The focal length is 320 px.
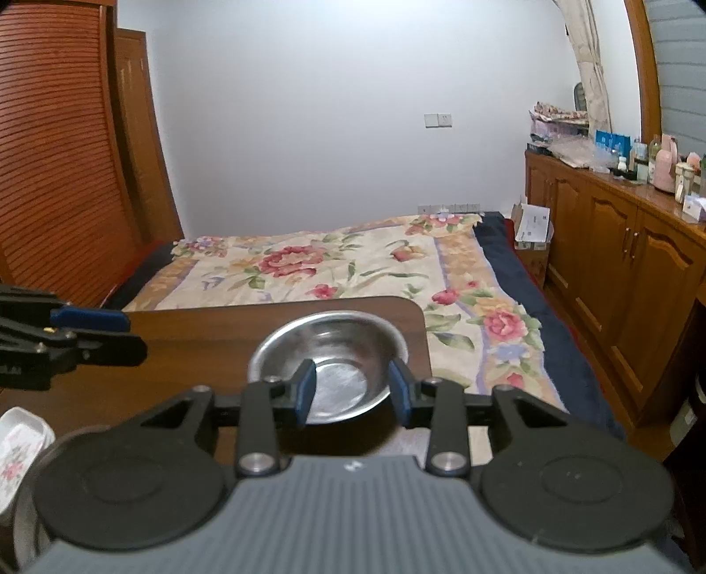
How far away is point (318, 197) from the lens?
2.142m

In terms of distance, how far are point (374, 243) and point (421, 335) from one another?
0.951 meters

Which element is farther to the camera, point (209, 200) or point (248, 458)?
point (209, 200)

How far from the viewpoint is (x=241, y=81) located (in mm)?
1755

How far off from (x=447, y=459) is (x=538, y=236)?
6.375ft

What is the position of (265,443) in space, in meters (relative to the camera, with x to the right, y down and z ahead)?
(-0.019, 0.033, 0.063)

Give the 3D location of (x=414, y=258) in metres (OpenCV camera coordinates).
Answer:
(0.198, -0.110, 1.104)

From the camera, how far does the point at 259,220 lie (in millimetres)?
2263

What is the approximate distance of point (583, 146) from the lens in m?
1.323

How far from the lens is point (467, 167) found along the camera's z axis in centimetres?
193.4

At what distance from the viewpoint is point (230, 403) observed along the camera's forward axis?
0.089 meters

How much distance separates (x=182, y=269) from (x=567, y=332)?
4.596ft

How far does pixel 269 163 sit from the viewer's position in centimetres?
204.6

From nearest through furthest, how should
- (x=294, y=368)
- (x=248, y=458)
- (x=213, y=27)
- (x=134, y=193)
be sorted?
(x=248, y=458)
(x=294, y=368)
(x=134, y=193)
(x=213, y=27)

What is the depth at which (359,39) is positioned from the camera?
1584 mm

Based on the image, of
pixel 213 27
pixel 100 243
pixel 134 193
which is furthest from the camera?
pixel 213 27

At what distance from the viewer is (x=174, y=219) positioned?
222.5cm

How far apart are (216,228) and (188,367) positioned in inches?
88.80

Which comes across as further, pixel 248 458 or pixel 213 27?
pixel 213 27

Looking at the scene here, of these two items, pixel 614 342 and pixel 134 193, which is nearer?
pixel 614 342

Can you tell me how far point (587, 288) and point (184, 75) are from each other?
281.1cm

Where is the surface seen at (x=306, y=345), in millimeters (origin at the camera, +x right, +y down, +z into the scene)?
(-48, 52, 310)

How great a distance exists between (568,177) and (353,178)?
4.340 feet
